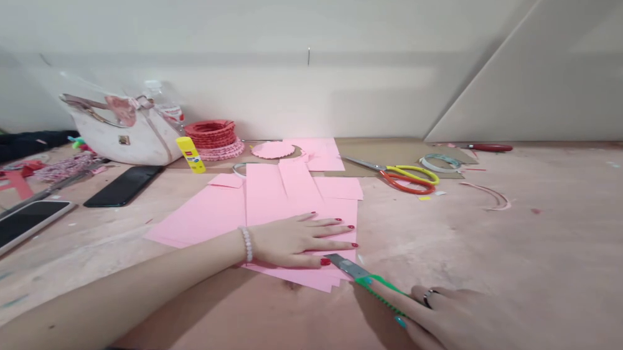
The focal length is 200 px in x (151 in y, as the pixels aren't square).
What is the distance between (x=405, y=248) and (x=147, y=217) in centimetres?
43.6

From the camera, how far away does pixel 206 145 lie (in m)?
0.481

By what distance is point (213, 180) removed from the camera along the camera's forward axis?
42.5 cm

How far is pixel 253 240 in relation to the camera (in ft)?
0.810

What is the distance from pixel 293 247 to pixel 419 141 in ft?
1.945

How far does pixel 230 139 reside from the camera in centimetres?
51.5

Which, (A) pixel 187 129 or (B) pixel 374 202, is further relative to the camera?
(A) pixel 187 129

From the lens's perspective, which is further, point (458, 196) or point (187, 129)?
point (187, 129)

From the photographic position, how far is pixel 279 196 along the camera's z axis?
1.261 ft

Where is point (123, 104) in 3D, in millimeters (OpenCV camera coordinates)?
(-432, -218, 412)

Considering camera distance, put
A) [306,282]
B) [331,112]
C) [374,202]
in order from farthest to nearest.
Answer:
[331,112]
[374,202]
[306,282]

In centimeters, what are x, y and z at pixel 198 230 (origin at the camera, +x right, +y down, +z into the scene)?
(-18.7, 12.1, 30.4)

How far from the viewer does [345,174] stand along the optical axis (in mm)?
471

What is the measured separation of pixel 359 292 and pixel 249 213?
221 mm

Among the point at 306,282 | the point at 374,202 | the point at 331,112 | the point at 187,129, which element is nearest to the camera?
the point at 306,282

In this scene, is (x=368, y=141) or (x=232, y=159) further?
(x=368, y=141)

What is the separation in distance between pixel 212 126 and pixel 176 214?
0.354m

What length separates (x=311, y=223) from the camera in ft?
1.017

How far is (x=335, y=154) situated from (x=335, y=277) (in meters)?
0.381

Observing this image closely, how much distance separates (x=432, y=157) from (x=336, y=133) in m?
0.277

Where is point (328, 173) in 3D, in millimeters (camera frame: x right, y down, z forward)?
(38, -5, 469)

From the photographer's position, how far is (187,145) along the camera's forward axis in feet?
1.302

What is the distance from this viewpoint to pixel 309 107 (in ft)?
1.947
